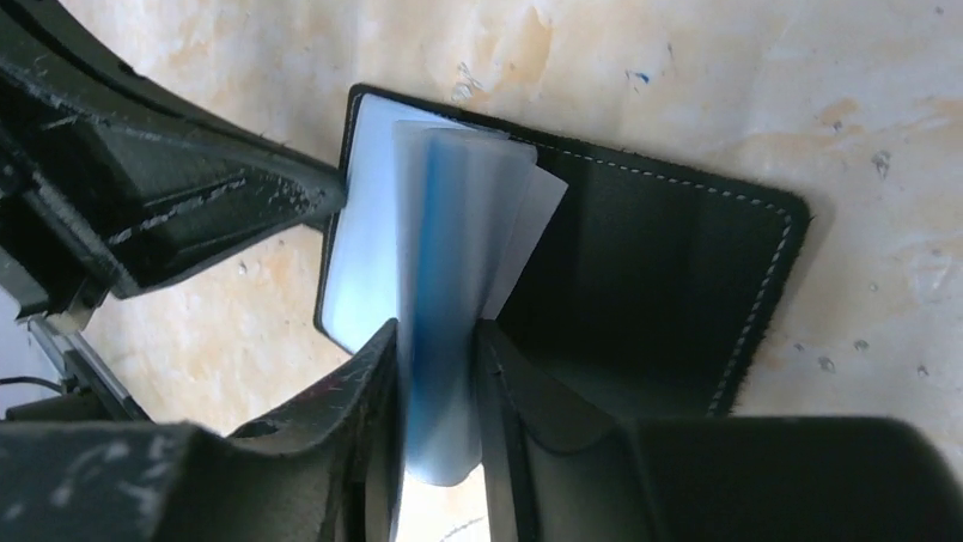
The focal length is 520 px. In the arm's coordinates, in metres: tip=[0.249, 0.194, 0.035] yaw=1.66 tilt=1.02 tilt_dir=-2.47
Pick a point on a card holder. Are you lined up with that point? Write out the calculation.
Card holder: pixel (640, 305)
Going straight down, the gripper lands at: (494, 317)
Gap right in the image ≈ 0.050 m
Gap up in the image ≈ 0.010 m
Image right, in the arm's axes = (cos(yaw), sin(yaw)) = (cos(1.66), sin(1.66)) = (-0.089, 0.996)
Image up, in the arm's axes = (-sin(yaw), cos(yaw)) = (-0.996, -0.089)
Move = gap right × image right + gap up × image up = 0.050 × (-0.089, 0.996) + 0.010 × (-0.996, -0.089) = (-0.014, 0.049) m
Target = tip + move = (0.249, 0.194) + (-0.014, 0.049) = (0.235, 0.243) m
Distance to move = √((-0.014)² + 0.049²) = 0.051 m
Lined up (within 0.02 m)? 0.051 ≥ 0.02, so no
